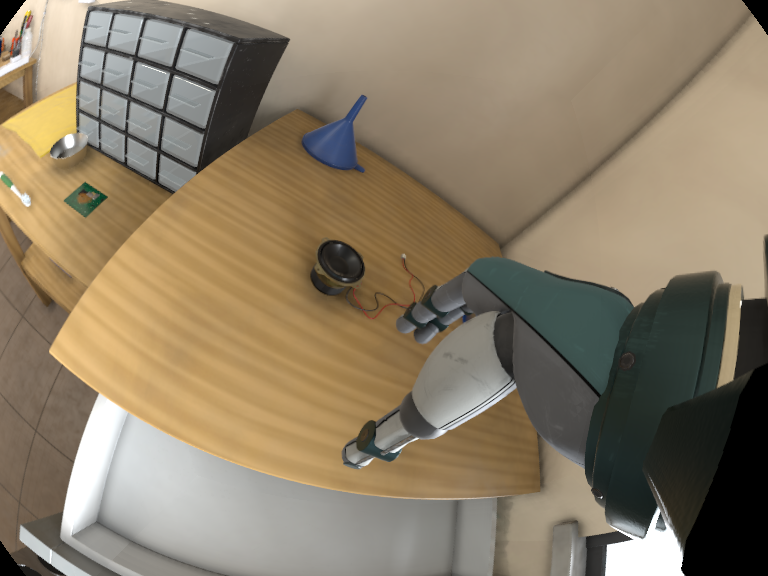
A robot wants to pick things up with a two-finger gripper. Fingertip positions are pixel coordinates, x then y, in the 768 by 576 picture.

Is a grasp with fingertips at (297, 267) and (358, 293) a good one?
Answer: Yes

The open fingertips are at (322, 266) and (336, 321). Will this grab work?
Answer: No

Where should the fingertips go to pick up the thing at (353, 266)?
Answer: [[303, 253], [358, 293]]

